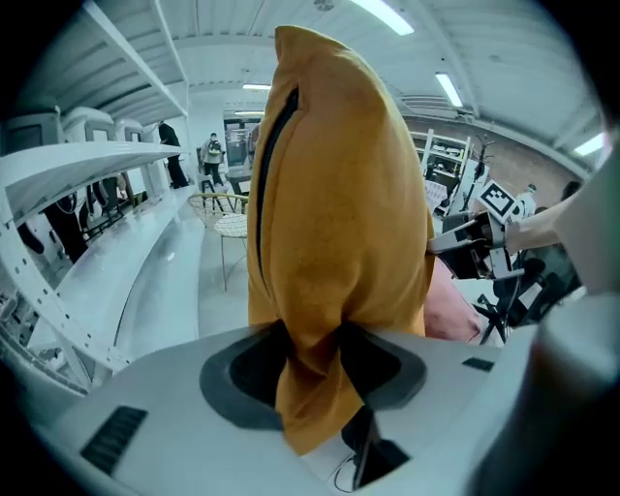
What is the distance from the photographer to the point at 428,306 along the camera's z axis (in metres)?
0.36

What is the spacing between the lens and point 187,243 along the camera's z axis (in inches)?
46.67

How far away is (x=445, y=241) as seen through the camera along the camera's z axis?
0.19m

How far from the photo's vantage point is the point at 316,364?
10.0cm

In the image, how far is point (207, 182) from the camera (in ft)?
5.04

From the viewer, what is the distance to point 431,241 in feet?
0.69

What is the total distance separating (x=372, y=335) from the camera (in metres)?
0.08

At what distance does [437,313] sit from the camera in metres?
0.33

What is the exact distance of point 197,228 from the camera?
1460mm
